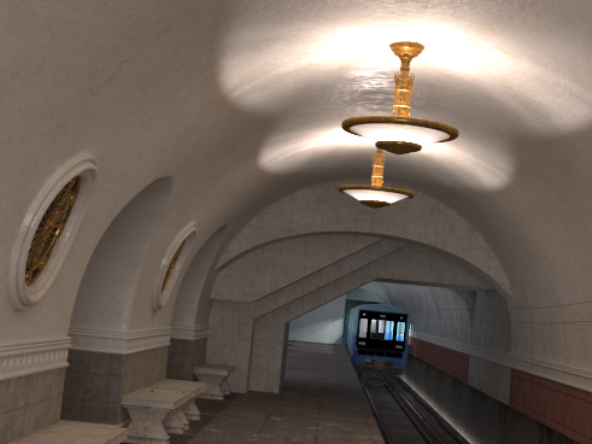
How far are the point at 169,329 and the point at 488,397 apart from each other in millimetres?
9336

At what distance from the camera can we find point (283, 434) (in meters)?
14.2

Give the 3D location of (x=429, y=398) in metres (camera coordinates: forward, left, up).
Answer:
(34.49, -4.30, -5.66)

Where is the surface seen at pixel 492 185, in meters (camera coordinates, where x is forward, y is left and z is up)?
(14.50, -2.67, 0.50)

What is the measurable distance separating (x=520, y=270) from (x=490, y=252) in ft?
5.17

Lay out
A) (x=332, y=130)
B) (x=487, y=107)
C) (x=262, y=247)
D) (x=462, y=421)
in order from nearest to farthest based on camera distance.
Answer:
(x=487, y=107) → (x=332, y=130) → (x=262, y=247) → (x=462, y=421)

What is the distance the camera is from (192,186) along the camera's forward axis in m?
12.1

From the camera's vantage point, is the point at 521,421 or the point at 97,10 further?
the point at 521,421

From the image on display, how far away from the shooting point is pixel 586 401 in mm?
13572

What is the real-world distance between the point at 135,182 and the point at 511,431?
38.3 ft

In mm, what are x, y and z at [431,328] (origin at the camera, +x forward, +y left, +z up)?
(34805, -4386, -3456)

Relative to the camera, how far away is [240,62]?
28.6 feet

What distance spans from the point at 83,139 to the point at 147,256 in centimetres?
473

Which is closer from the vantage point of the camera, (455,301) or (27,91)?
(27,91)

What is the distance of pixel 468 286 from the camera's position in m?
21.2

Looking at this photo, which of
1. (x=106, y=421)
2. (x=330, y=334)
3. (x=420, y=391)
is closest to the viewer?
(x=106, y=421)

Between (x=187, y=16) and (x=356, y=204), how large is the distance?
11949mm

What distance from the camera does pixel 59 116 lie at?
22.2 feet

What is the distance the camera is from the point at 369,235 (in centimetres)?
1945

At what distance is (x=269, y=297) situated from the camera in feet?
66.5

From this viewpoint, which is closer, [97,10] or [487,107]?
[97,10]

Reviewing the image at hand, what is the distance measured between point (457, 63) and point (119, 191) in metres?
3.22

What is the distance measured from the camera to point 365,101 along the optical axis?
11.8 m
